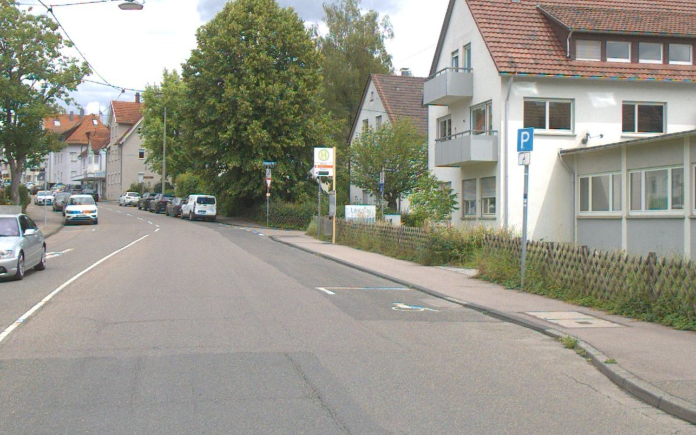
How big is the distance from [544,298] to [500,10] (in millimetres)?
24418

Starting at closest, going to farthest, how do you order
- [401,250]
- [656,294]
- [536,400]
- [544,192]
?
[536,400] < [656,294] < [401,250] < [544,192]

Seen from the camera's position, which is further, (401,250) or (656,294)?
(401,250)

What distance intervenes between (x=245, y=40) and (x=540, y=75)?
33401 mm

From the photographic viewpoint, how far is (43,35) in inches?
2059

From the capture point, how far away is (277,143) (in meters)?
60.9

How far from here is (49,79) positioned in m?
52.8

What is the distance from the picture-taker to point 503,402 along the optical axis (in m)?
7.13

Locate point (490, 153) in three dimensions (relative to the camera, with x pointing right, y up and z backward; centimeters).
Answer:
(547, 236, -3382)

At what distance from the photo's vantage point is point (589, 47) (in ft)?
114

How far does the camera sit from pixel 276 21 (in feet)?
205

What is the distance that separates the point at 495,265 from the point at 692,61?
22.6 meters

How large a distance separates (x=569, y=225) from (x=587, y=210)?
3.14 ft

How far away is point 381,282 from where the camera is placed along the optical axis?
18143 mm

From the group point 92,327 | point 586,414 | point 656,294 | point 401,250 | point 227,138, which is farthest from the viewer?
point 227,138

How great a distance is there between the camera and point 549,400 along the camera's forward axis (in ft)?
23.8

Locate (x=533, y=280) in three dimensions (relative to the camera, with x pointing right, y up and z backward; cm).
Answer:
(335, -109, -1588)

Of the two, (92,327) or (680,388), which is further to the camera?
(92,327)

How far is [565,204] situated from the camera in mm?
34229

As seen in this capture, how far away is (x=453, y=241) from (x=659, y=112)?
20.3 metres

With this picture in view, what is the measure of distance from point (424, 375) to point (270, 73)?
54742 millimetres

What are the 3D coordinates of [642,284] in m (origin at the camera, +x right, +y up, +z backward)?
(4.15, -0.90, -12.48)
